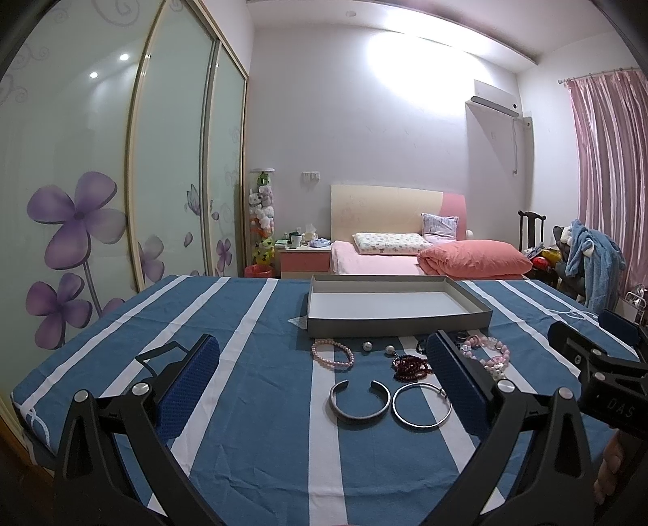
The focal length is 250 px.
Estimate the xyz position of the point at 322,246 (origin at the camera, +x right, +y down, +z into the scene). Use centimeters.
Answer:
(-0.7, -14.2, 221.7)

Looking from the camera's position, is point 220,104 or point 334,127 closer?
point 220,104

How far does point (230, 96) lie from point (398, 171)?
5.738 ft

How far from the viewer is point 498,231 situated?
2.476 meters

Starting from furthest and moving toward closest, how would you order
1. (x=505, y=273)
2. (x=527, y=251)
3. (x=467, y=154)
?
1. (x=467, y=154)
2. (x=527, y=251)
3. (x=505, y=273)

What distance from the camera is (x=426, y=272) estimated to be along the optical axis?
159.9 cm

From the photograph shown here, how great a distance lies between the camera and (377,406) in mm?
228

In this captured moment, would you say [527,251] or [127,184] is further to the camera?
[527,251]

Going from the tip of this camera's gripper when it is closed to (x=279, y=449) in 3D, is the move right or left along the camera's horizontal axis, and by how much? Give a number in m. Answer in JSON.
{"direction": "left", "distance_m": 0.039}

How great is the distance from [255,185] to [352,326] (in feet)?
6.953

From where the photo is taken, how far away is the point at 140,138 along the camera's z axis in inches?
30.37

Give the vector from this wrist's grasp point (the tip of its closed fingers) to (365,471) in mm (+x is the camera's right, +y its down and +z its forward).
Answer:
(35, 138, 21)

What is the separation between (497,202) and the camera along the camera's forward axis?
2396 mm

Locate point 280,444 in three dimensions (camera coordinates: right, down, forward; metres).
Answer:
(-0.039, 0.164, 0.179)

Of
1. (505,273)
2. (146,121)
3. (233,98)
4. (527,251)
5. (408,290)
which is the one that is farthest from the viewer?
(527,251)

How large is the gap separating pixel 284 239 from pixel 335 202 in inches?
23.28

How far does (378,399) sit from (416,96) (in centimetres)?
283.9

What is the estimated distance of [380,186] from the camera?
7.686 feet

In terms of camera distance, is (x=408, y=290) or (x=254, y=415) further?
(x=408, y=290)

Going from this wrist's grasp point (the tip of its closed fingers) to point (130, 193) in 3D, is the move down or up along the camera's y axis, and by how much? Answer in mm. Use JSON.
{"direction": "up", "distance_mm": 303}

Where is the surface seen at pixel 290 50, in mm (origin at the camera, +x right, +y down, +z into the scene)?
(-352, -2275, 1942)

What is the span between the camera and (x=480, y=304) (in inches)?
15.62

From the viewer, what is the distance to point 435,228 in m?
2.263

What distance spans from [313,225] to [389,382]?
223.0 cm

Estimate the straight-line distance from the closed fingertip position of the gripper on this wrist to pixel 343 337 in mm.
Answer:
243

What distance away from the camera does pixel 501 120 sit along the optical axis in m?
2.137

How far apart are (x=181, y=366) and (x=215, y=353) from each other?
0.026 meters
